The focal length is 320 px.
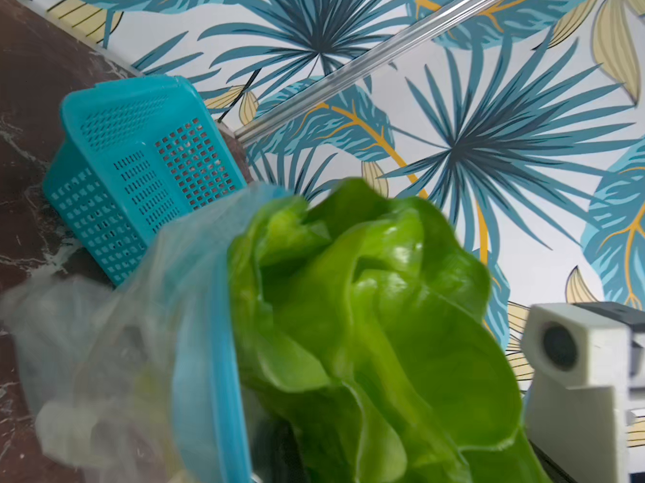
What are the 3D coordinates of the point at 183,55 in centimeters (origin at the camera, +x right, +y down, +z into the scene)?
(-25.6, -31.8, 56.2)

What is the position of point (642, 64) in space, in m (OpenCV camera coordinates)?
(0.567, -0.299, 0.693)

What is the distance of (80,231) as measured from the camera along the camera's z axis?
29.7 centimetres

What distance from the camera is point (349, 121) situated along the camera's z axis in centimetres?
82.6

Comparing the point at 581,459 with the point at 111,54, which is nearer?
the point at 581,459

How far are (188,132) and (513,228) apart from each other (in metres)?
0.653

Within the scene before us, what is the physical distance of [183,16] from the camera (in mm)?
494

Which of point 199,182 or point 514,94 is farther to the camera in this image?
point 514,94

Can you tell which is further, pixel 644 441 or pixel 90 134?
pixel 644 441

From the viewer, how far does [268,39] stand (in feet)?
2.041

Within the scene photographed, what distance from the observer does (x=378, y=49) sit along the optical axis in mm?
794

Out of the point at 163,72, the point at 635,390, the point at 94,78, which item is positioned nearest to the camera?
the point at 635,390

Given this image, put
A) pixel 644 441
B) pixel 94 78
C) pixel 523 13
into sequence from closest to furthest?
pixel 94 78
pixel 644 441
pixel 523 13

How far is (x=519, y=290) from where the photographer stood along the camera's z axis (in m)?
0.724

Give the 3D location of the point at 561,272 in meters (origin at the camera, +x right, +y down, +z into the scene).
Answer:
(0.452, 0.057, 0.708)

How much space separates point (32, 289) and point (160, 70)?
1.520 ft

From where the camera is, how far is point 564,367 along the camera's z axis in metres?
0.172

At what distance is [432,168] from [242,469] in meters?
0.777

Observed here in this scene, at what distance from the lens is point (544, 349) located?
0.182 m

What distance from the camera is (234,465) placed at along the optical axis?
6.9 cm

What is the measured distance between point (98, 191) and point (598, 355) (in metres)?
0.343

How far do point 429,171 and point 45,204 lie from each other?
2.350ft

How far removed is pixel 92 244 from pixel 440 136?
71.6 centimetres
